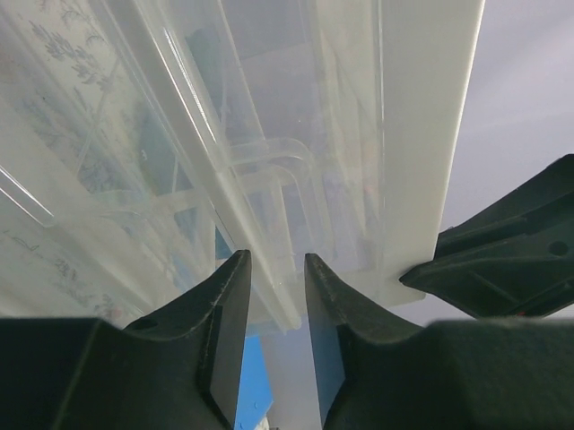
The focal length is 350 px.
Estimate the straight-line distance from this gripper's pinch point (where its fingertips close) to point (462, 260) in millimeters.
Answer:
109

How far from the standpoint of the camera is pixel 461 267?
191 millimetres

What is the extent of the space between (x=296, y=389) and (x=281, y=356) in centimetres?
7.2

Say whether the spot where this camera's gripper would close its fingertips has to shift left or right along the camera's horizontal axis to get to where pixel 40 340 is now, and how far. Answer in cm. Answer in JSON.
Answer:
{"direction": "left", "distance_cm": 2.1}

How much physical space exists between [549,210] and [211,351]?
0.212m

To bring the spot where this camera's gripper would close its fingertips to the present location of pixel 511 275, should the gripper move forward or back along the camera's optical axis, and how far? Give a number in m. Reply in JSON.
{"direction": "forward", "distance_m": 0.046}

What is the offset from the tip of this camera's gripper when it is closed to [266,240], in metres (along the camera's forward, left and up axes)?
(0.018, 0.005, 0.007)

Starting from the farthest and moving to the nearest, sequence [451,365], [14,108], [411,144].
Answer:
[14,108], [411,144], [451,365]

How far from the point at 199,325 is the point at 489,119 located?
757mm

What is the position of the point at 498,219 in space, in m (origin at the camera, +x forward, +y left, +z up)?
(0.201, -0.126, 0.000)

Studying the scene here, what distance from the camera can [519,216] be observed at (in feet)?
0.652

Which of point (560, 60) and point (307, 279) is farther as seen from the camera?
point (560, 60)

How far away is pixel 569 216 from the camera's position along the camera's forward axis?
0.191 m

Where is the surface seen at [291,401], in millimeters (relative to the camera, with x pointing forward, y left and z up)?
(699, -24, -367)

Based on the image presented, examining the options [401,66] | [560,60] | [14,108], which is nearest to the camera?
[401,66]

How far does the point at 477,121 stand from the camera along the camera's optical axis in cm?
67.0

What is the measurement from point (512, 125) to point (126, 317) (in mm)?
729

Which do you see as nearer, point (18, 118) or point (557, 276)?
point (557, 276)

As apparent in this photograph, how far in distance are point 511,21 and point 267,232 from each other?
2.533ft

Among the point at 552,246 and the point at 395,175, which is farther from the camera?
the point at 552,246

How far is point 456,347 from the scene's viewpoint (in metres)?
0.032

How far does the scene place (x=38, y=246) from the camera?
214 mm

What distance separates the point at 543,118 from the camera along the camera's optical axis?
656mm

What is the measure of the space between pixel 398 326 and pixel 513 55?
0.796m

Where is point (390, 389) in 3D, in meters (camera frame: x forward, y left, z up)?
(0.045, -0.014, -0.022)

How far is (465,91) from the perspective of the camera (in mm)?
114

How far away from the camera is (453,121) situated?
4.77 inches
